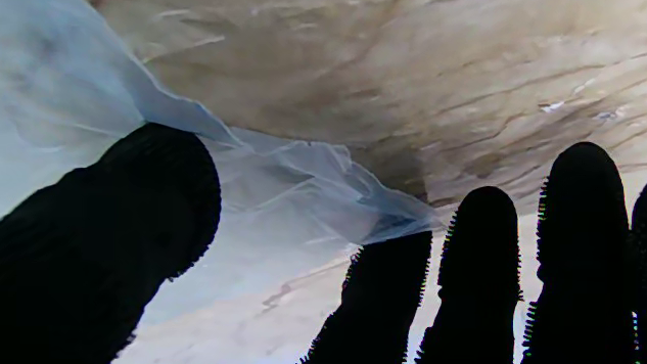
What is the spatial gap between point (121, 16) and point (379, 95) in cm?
4.5

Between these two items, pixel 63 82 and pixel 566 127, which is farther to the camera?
pixel 566 127

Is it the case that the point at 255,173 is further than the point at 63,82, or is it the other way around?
the point at 255,173

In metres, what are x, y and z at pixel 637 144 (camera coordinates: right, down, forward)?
(0.079, -0.009, 0.129)

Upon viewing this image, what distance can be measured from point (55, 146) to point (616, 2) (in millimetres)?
99

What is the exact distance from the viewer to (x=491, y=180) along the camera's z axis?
0.463 feet

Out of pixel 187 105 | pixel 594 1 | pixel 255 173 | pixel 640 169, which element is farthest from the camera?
pixel 640 169

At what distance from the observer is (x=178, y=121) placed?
10.4 centimetres

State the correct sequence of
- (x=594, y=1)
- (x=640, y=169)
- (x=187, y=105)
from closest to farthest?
(x=594, y=1) → (x=187, y=105) → (x=640, y=169)

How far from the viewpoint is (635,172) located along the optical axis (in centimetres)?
14.6

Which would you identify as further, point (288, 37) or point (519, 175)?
point (519, 175)

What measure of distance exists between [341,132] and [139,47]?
42 mm

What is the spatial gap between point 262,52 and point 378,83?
22 mm

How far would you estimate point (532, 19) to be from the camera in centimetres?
8.5

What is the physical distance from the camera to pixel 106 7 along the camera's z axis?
0.269 feet

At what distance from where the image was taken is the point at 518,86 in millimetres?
103

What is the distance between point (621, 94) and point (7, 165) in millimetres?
120

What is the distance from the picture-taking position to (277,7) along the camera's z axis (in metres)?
0.083

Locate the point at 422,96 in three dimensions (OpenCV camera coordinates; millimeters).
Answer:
(19, -16, 106)

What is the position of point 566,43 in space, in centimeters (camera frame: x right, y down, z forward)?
(4.2, -2.4, 9.1)

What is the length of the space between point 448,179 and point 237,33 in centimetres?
7.0

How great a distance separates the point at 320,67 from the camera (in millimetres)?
96

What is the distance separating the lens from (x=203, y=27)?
3.40 inches
